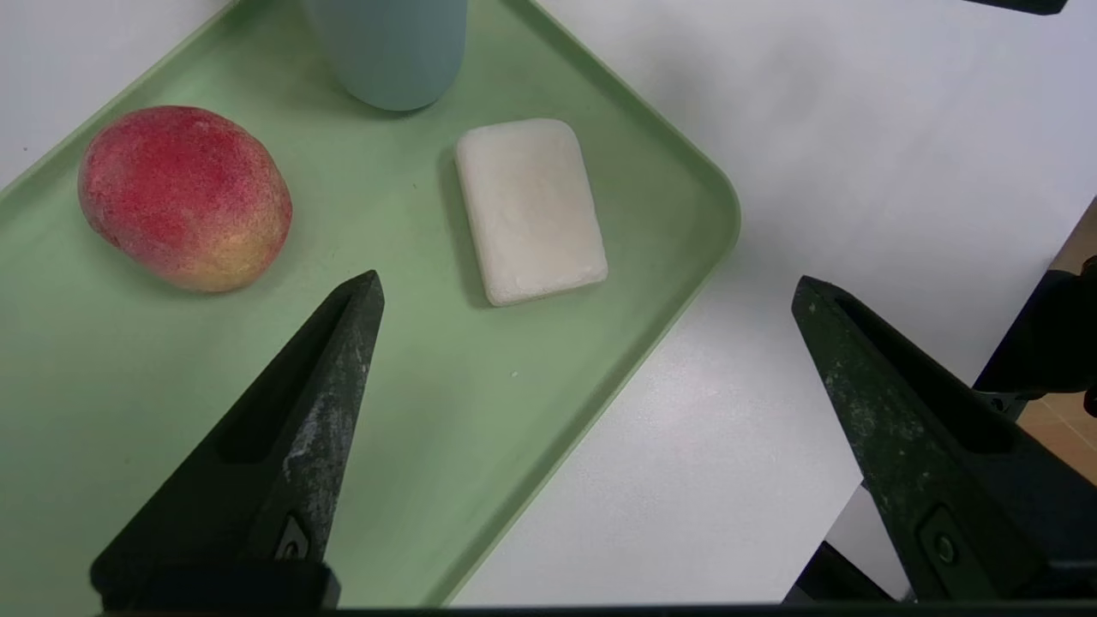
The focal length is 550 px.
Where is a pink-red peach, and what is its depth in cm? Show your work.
Pixel: (184, 197)
Opposite edges: (140, 264), (234, 123)
Size in pixels = sqrt((234 - 140)**2 + (264 - 123)**2) = 169 px
Physical size ~ 6.5 cm
Depth = focal length * physical size / size in pixels = 550 * 6.5 / 169 = 21.2 cm
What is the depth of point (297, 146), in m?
0.28
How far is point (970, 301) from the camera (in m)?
0.33
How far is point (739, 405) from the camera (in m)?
0.29
